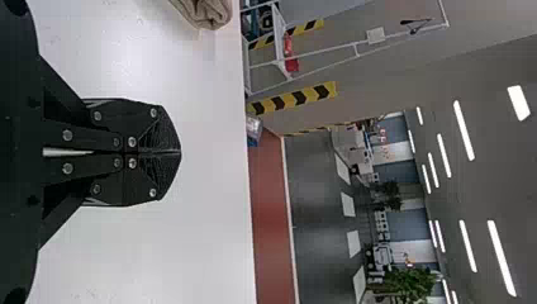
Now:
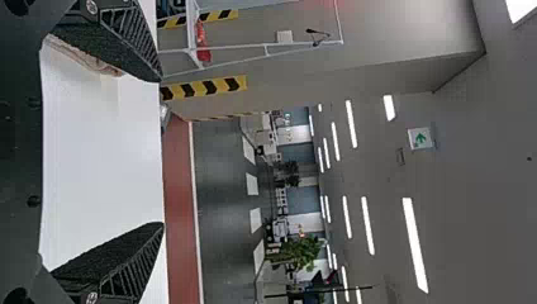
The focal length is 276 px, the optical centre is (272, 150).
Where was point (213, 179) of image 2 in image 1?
[306, 197]
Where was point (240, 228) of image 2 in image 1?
[337, 251]
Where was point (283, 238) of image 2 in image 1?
[386, 267]
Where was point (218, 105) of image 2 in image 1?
[308, 116]
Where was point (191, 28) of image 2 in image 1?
[279, 41]
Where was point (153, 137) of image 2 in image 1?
[237, 100]
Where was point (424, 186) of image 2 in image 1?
out of view
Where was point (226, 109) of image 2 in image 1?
[316, 120]
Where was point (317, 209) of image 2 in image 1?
[425, 236]
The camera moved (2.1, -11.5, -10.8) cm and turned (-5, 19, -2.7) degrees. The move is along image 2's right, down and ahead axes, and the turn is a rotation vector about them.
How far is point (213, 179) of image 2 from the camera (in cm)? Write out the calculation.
Match in image 1: (306, 197)
Lens distortion: small
Without the rotation = (306, 197) rotated by (5, -19, 2.7) degrees = (212, 172)
Parallax in y = 172 - 179 = -7 px, too small to triangulate
Estimated depth ≈ 413.5 cm
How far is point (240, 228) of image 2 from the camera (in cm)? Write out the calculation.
Match in image 1: (337, 251)
Lens distortion: small
Without the rotation = (337, 251) rotated by (5, -19, 2.7) degrees = (240, 223)
Parallax in y = 223 - 228 = -5 px, too small to triangulate
Estimated depth ≈ 547.4 cm
